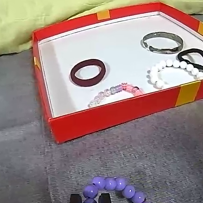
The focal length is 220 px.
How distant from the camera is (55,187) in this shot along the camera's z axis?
16.4 centimetres

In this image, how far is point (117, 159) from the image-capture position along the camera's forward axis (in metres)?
0.177

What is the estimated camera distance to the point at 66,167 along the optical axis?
178 millimetres

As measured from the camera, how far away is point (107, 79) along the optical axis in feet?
0.857

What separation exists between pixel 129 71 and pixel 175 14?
203 mm

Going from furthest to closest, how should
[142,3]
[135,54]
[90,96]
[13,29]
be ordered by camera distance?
1. [142,3]
2. [13,29]
3. [135,54]
4. [90,96]

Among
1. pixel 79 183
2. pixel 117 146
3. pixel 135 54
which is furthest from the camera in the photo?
pixel 135 54

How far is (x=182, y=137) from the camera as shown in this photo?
0.608 ft

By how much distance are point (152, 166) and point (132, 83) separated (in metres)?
0.108

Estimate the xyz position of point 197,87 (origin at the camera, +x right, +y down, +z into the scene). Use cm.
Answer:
(9.7, -1.7, 20.4)

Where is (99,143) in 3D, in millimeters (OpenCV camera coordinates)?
(-2, 38, 194)

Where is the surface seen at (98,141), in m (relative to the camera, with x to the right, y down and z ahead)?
(-0.003, 0.037, 0.195)

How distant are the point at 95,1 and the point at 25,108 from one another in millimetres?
267

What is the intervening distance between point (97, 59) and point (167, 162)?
0.598ft

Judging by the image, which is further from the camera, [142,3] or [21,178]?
[142,3]

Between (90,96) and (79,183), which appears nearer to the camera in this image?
(79,183)

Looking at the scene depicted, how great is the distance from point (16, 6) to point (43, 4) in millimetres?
51

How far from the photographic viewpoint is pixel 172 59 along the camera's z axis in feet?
0.920

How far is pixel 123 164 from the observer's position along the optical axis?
173 millimetres

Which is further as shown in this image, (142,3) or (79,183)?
(142,3)

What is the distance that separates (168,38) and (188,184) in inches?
9.86

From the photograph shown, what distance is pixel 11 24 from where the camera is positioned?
35.4cm

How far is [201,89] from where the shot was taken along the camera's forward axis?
20.9cm
